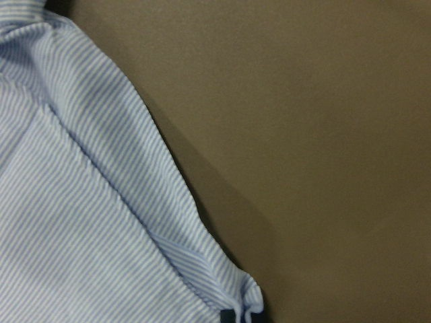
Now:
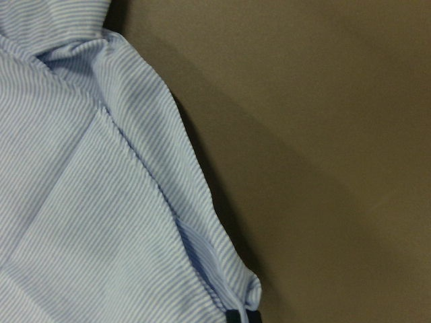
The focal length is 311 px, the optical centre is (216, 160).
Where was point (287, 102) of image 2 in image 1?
[266, 105]
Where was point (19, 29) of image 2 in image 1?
out of view
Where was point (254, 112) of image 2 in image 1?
[226, 115]
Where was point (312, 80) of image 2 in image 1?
[296, 79]
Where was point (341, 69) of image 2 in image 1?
[330, 67]
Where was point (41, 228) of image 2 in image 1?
out of view
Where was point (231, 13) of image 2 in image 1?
out of view
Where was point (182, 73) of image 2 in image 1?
[140, 66]
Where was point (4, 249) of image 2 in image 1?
out of view
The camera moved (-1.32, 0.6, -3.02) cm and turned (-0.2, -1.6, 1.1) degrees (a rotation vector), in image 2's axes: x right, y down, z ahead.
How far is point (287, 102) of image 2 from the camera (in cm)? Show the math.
In image 1: (266, 105)
Lens distortion: small
Corrected for the turn = (266, 105) rotated by (0.2, 1.6, -1.1) degrees = (274, 103)
Parallax in x = 274 - 287 = -13 px
Pixels from centre = 274 - 216 = 58 px
Depth = (focal length × move right - pixels from centre × move ahead) / parallax = (311 × (-1.32) - 58 × (-3.02)) / (-13) = (-410.52 - (-175.16)) / (-13) = -235.36 / (-13) = 18.1 cm
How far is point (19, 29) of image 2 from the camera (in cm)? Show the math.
In image 1: out of view, so can't triangulate
Depth ≈ 18.9 cm
